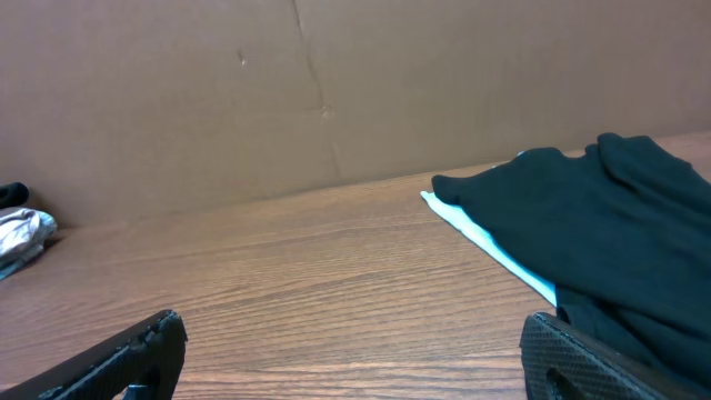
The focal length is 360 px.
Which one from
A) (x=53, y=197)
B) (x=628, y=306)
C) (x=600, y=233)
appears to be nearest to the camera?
(x=628, y=306)

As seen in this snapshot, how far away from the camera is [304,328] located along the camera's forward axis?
355 millimetres

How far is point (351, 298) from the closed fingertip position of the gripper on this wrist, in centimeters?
29.3

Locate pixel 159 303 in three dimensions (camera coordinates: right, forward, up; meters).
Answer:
(-0.238, 0.441, -0.130)

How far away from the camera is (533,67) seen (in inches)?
21.29

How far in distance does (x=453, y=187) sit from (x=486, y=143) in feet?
0.427

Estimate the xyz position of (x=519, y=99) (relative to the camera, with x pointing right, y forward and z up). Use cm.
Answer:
(26.3, 56.5, 15.6)

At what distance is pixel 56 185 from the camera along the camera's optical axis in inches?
27.13

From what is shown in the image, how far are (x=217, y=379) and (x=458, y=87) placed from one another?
0.503 meters

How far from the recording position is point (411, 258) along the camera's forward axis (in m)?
0.419

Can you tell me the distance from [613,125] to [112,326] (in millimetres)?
771

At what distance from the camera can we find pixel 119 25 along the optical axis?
1.745 ft

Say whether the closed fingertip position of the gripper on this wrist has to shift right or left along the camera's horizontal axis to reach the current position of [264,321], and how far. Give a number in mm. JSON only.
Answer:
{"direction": "left", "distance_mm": 91}

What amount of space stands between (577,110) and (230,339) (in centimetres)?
59.5

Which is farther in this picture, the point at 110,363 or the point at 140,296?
the point at 140,296

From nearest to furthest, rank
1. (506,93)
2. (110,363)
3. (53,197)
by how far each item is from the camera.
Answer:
(110,363) < (506,93) < (53,197)

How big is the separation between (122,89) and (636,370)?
2.305ft

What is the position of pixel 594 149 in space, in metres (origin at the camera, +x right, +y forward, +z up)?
(0.349, 0.514, 0.071)

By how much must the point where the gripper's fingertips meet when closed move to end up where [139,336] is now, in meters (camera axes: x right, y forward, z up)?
(-0.045, -0.019, 0.006)

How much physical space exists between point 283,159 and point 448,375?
0.457 meters

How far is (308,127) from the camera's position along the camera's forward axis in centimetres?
60.5

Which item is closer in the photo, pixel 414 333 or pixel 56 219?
pixel 414 333

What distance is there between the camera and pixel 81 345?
1.321ft

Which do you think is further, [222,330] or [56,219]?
[56,219]

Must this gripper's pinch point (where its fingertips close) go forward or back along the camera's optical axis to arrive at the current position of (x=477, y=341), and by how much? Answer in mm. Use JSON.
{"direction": "forward", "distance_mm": 205}

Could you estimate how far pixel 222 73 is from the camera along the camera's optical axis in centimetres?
56.4

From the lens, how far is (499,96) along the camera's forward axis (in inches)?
22.25
